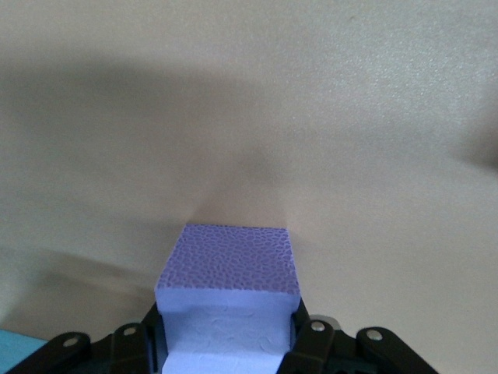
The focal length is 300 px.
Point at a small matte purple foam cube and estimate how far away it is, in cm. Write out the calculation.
Position in the image: (227, 287)
Edges: (156, 299), (299, 299)
Size in the image = 299 − 156 = 143 px
True size ≈ 5.7 cm
Distance from the camera = focal length × true size ÷ size in the image = 300 × 5.7 ÷ 143 = 12.0 cm
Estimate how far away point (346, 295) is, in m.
0.190
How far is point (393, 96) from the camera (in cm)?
15.1
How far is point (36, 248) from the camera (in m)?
0.182
